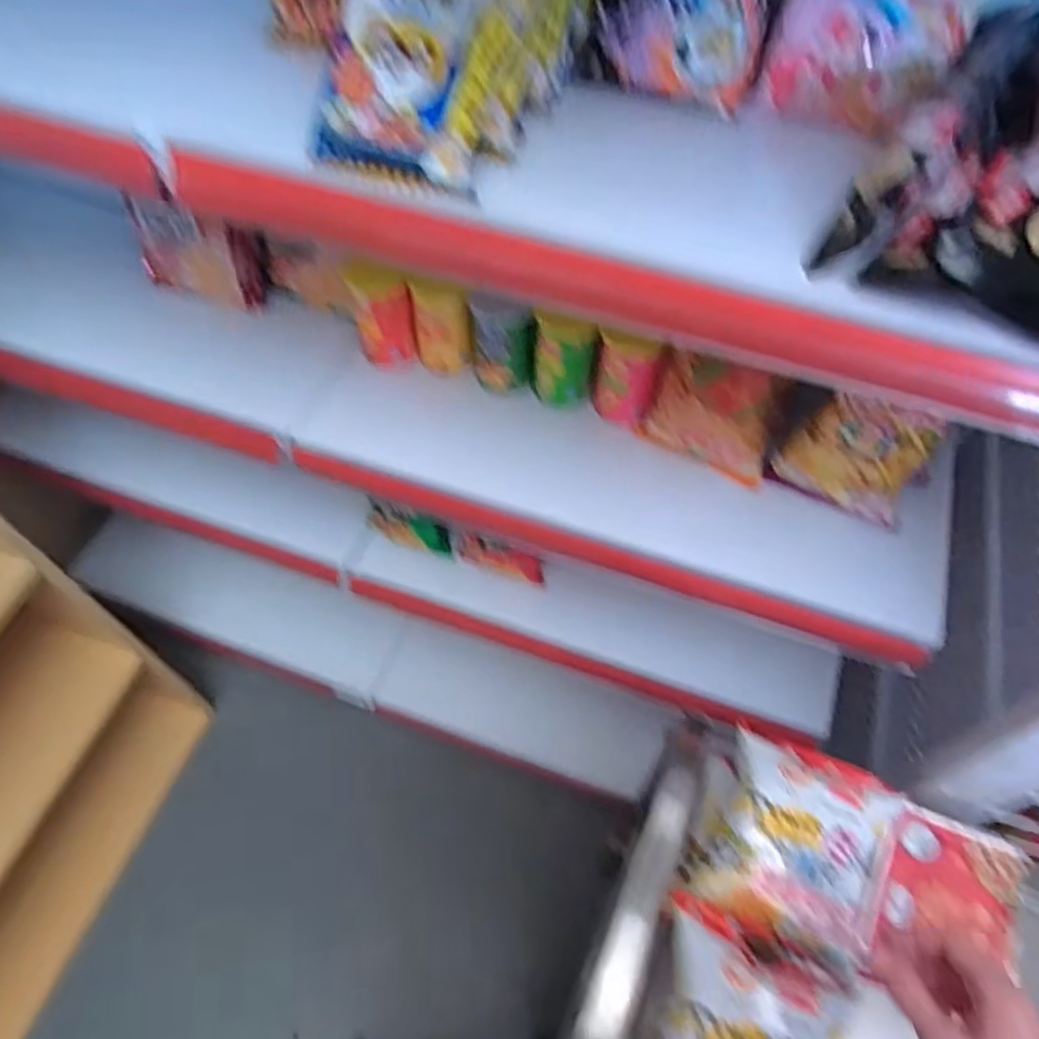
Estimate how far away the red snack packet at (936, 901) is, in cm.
64.5
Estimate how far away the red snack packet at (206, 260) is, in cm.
86.8
